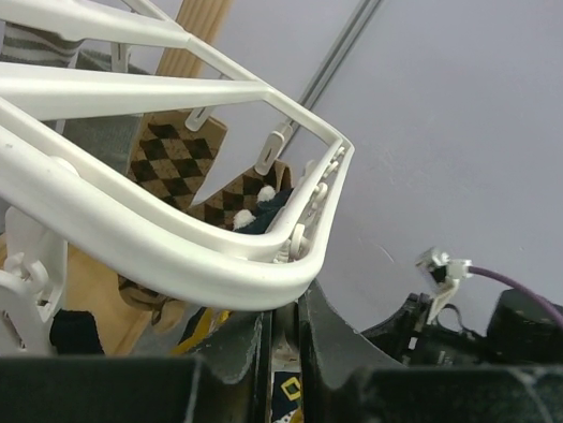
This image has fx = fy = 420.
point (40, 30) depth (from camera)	23.6 cm
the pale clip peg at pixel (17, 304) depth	12.2 cm
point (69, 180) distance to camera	9.3 cm
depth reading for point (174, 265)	9.4 cm
